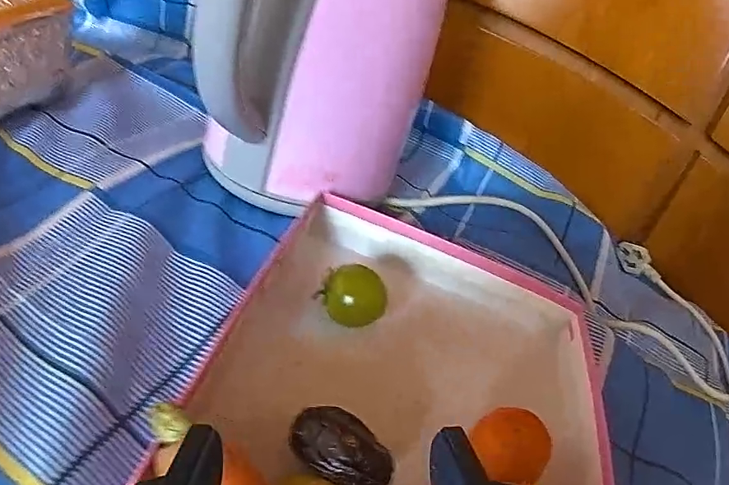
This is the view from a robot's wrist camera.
If you faced the camera, which of your ears, left or right, would be nearer to the pink-rimmed tray at <493, 356>?
left
Does the part of the pink-rimmed tray at <493, 356> lie within pixel columns width / 2 to width?
yes
